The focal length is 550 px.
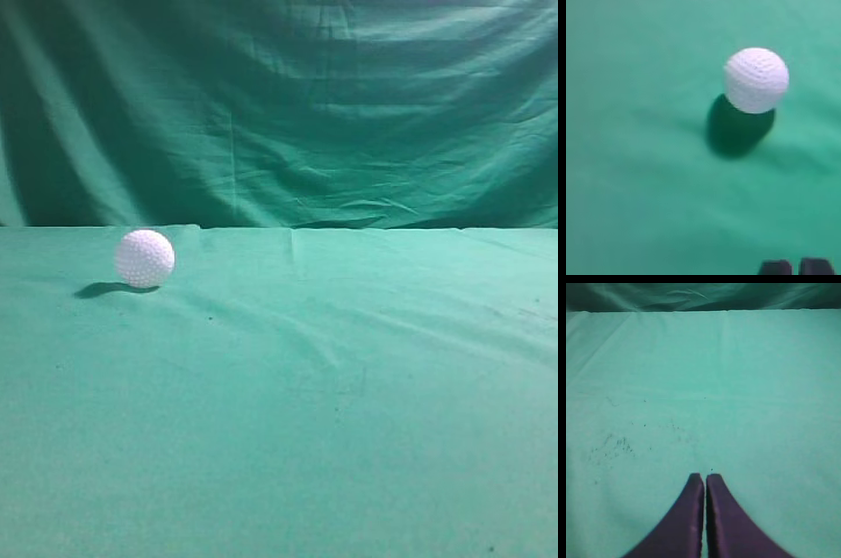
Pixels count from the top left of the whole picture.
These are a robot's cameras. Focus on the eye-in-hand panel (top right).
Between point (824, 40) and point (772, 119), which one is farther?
point (824, 40)

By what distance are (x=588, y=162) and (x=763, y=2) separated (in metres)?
0.160

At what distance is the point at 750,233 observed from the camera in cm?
31.0

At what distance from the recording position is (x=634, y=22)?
0.378 metres

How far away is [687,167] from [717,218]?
36 millimetres

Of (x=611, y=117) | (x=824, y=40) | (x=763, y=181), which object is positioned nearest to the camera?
(x=763, y=181)

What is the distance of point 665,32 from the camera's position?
0.373 m

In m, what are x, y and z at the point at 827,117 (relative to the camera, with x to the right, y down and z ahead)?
(0.078, -0.013, 0.342)

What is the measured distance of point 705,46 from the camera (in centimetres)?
36.8

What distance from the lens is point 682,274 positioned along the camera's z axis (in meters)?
0.302

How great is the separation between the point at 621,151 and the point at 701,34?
3.79 inches

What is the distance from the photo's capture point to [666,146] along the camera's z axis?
0.336 meters

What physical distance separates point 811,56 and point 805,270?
0.893 feet

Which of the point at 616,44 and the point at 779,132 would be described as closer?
the point at 779,132

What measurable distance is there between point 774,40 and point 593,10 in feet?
0.392

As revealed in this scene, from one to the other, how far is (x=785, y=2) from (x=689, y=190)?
152 mm

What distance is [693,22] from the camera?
0.377m

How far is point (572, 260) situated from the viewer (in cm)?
30.8

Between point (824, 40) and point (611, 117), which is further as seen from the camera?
point (824, 40)

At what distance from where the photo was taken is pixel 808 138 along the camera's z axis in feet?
1.101

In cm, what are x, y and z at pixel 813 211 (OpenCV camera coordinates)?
(6.3, 4.3, 31.4)

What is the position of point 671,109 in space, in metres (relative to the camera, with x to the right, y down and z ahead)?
(-0.019, -0.017, 0.348)

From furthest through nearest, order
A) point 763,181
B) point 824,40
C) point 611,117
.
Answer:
point 824,40 → point 611,117 → point 763,181
